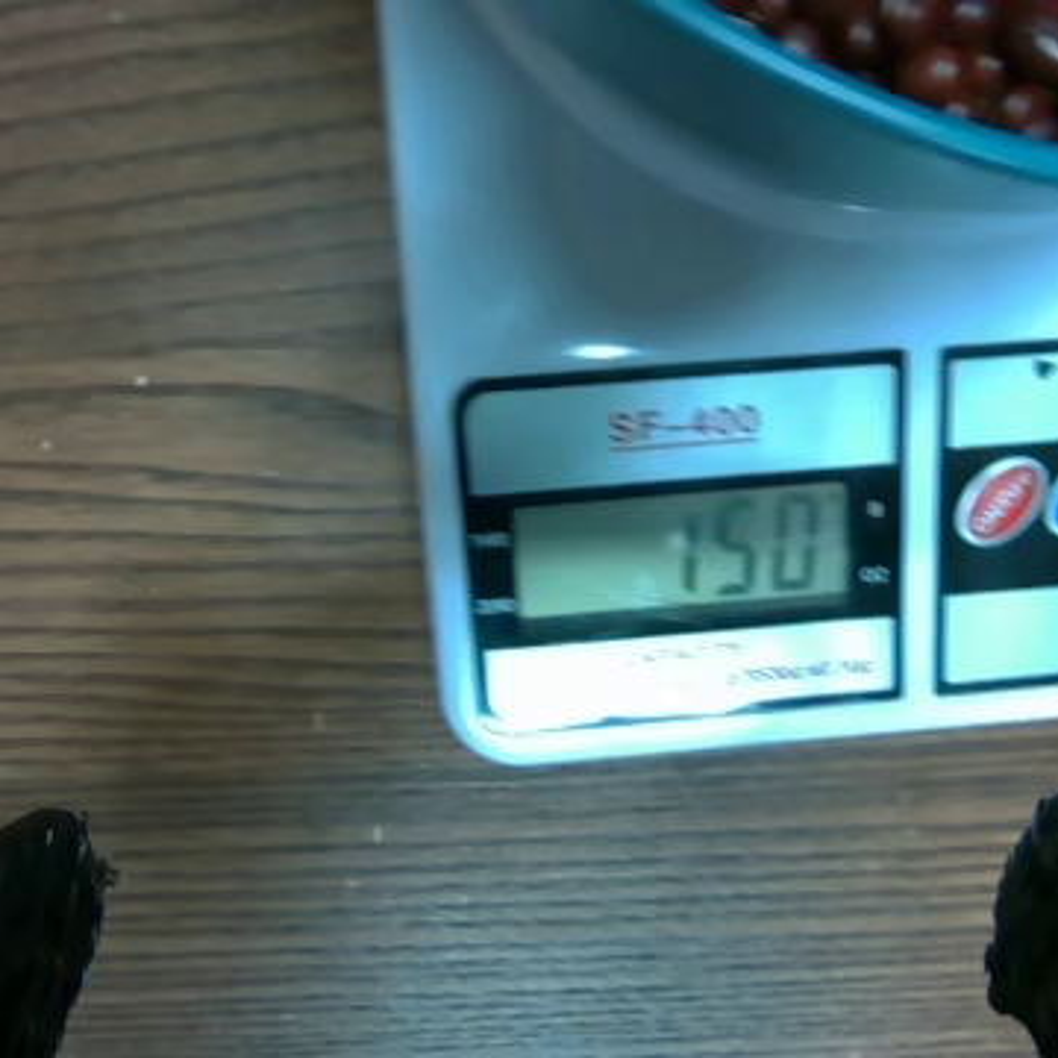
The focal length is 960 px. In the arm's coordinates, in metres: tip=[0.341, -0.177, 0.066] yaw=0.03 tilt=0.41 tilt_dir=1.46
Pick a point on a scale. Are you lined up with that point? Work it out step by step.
Scale: at (501, 265)
Where the gripper would land: (538, 722)
Offset right in the image ~ -0.006 m
Offset up in the image ~ 0.070 m
Image right, in the arm's axes = (cos(yaw), sin(yaw)) = (cos(0.03), sin(0.03)) = (1.000, 0.030)
Image up, in the arm's axes = (-sin(yaw), cos(yaw)) = (-0.030, 1.000)
Move = offset right * image right + offset up * image up = -0.006 * (1.000, 0.030) + 0.070 * (-0.030, 1.000) = (-0.008, 0.070) m
Goal = tip + move = (0.341, -0.177) + (-0.008, 0.070) = (0.333, -0.107) m
Distance to move = sqrt((-0.008)**2 + 0.070**2) = 0.070 m
Lined up (within 0.02 m)? 0.070 >= 0.02, so no
